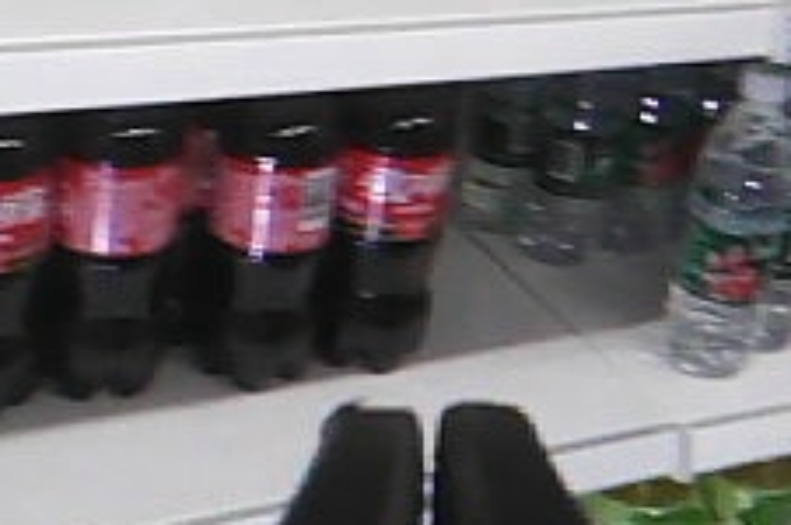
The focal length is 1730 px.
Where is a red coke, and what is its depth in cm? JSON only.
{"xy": [400, 134], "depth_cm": 107.8}
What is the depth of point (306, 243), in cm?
107.6
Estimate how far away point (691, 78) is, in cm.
129.7
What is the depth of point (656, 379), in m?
1.201
